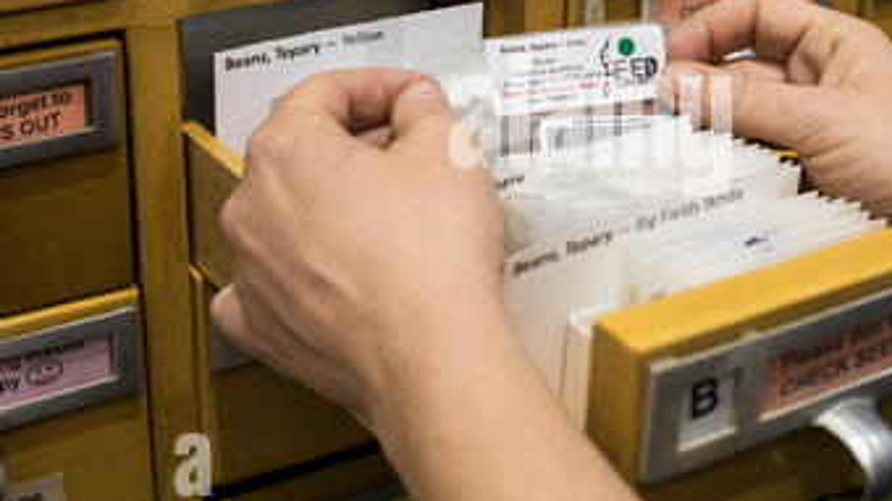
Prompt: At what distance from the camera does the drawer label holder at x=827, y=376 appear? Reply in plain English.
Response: Looking through the camera, the drawer label holder at x=827, y=376 is about 31.7 inches away.

